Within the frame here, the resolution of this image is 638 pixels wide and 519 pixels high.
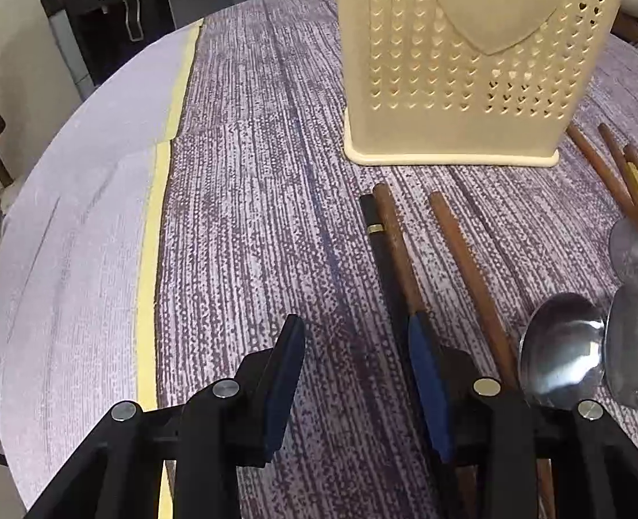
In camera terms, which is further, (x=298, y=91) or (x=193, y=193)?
(x=298, y=91)

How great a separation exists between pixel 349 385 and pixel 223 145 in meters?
0.16

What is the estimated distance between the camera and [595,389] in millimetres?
102

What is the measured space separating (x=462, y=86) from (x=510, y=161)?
5.9 cm

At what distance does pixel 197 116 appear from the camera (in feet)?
0.77

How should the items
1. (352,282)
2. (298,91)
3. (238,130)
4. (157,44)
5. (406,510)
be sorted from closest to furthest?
(406,510)
(352,282)
(238,130)
(298,91)
(157,44)

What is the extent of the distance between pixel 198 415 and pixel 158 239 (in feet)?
0.43

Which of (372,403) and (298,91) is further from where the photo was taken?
(298,91)

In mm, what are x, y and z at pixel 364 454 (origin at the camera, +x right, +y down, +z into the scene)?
(14, 70, 111)

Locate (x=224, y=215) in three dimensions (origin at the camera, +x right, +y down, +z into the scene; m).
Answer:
(-0.049, -0.022, 0.178)

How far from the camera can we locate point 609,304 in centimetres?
12.2

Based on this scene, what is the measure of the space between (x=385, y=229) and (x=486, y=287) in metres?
0.05

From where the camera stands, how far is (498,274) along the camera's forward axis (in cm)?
14.1

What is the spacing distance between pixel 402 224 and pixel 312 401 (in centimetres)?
9.0

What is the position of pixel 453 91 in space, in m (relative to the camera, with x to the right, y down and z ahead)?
(0.062, -0.079, 0.144)

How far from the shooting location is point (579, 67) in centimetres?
11.7

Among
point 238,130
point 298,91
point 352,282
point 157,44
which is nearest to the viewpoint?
point 352,282

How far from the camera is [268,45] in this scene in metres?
0.29

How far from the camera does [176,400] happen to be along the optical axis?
0.421ft

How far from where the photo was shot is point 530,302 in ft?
0.43

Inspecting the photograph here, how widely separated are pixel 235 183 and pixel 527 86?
0.16 meters

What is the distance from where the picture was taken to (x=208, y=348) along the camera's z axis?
0.457 feet

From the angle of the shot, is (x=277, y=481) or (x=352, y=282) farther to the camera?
(x=352, y=282)
